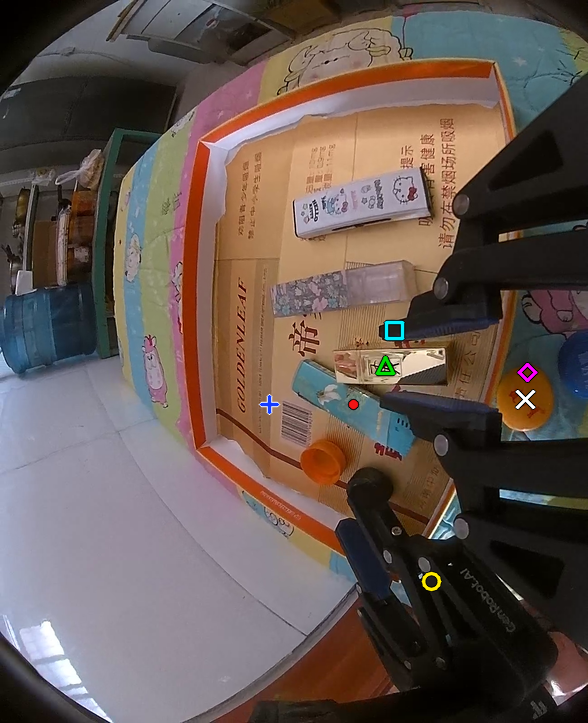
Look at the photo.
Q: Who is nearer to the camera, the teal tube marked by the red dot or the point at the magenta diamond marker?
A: the point at the magenta diamond marker
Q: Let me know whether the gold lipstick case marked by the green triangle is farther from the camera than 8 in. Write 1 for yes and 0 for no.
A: 0
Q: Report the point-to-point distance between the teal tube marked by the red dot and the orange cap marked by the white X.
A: ~3.6 in
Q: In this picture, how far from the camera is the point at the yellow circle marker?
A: ~2.8 in
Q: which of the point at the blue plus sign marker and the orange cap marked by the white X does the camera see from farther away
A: the point at the blue plus sign marker
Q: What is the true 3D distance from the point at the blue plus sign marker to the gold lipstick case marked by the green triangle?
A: ~4.3 in
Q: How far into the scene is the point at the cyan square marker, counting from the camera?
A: ~4.2 in
